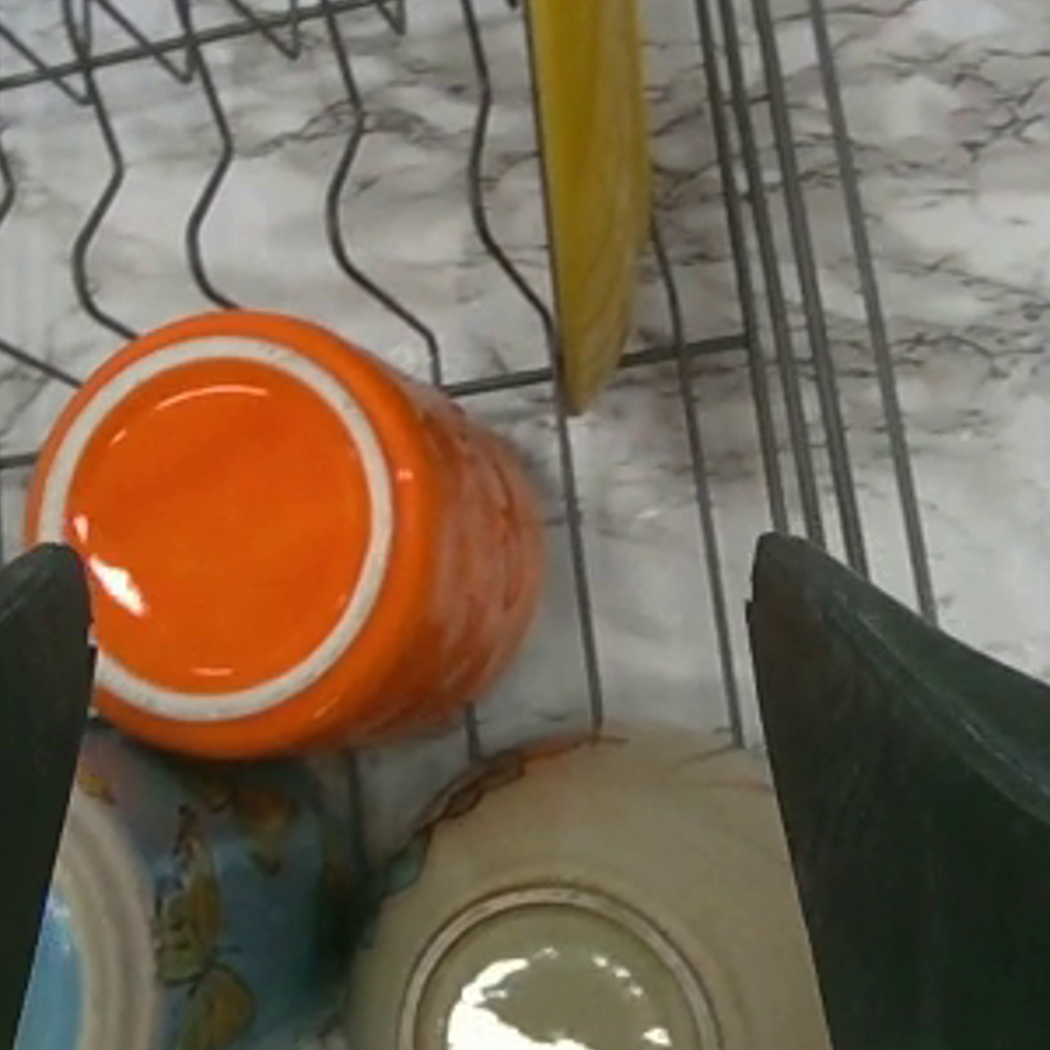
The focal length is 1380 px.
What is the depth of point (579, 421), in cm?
34.8
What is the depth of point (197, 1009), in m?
0.224
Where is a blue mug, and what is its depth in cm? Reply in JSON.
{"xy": [201, 918], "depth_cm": 23.0}
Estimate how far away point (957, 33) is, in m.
0.343
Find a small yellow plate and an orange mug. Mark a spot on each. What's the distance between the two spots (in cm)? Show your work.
Small yellow plate: at (582, 1), depth: about 22.4 cm
Orange mug: at (302, 540), depth: about 24.5 cm
Difference in the image plane: about 10.2 cm
Depth difference = 24.5 - 22.4 = 2.1 cm
Straight-line distance = sqrt(difference in the image plane^2 + depth difference^2) = sqrt(10.2^2 + 2.1^2) = 10.4 cm
